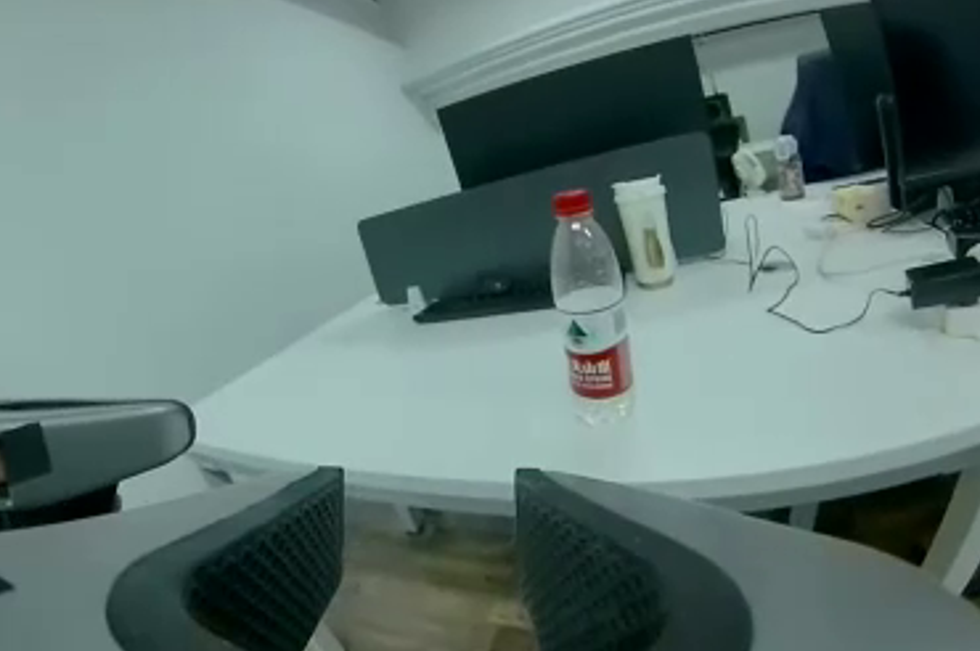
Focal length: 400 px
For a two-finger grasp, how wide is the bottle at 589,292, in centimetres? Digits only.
5.6
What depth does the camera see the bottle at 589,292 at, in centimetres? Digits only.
33.5
